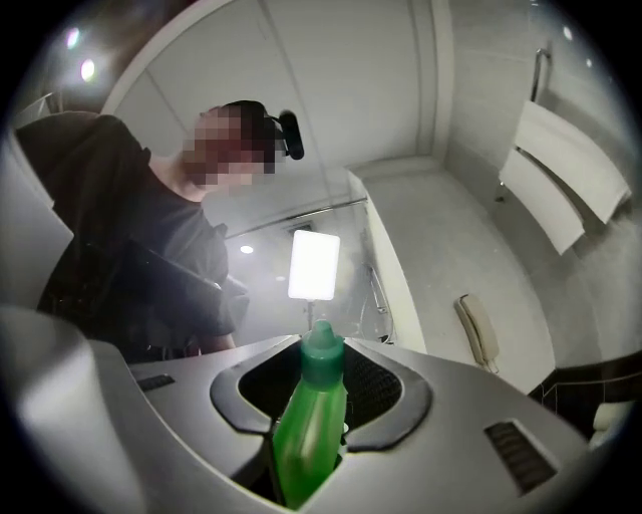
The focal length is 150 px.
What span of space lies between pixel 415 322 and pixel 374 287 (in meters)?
0.600

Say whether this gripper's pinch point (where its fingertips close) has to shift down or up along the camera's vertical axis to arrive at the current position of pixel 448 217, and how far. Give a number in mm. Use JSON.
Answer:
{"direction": "up", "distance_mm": 239}

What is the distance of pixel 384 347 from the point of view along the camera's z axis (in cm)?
8.5

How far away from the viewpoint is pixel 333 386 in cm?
9.4

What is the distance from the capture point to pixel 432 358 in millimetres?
61

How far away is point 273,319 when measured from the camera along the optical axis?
1.357 meters

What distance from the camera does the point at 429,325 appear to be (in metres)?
0.399

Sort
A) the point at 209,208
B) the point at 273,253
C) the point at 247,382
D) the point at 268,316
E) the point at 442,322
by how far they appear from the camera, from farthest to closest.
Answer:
the point at 273,253 > the point at 268,316 > the point at 209,208 > the point at 442,322 > the point at 247,382

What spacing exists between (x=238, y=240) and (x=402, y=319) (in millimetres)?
1436

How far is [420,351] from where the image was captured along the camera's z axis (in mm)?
406

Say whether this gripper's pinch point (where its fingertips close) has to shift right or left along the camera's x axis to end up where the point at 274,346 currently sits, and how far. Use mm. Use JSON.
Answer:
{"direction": "left", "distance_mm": 23}

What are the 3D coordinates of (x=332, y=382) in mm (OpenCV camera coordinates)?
(7, 89, 90)

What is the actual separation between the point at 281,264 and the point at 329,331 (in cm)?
161.7

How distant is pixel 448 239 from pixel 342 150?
2.392 feet

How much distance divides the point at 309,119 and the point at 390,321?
3.934 ft

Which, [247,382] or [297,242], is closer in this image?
[247,382]

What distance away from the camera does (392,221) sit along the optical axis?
0.642 m

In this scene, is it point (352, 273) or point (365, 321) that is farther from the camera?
point (352, 273)

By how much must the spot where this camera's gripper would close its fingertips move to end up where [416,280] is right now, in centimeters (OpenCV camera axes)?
(34.0, 2.9, 37.9)

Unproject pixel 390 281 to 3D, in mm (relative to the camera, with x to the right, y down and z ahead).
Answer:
(337, 120, 712)

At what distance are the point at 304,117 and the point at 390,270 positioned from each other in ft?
2.873

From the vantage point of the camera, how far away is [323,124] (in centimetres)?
64.8

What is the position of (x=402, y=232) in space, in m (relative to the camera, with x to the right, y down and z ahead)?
(0.341, -0.107, 0.599)

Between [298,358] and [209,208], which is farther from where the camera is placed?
[209,208]

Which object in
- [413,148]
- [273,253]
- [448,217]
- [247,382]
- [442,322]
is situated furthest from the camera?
[273,253]

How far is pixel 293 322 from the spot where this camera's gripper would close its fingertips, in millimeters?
1331

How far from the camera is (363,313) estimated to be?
98.1 cm
